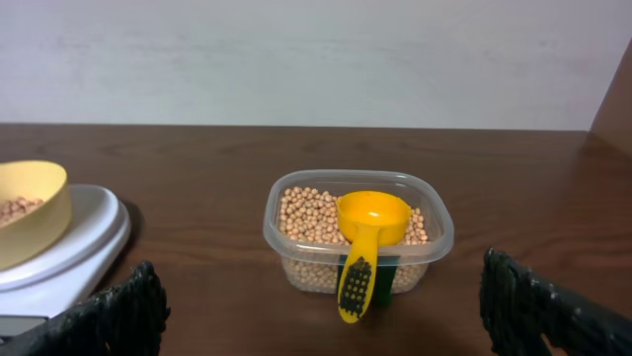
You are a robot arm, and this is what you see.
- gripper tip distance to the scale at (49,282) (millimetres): 287
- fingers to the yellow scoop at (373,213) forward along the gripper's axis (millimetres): 190
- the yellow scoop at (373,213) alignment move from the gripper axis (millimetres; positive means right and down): [56, 86]
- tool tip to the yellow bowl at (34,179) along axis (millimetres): 211
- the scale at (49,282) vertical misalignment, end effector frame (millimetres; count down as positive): 122
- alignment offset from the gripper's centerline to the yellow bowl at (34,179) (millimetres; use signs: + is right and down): [-278, 62]
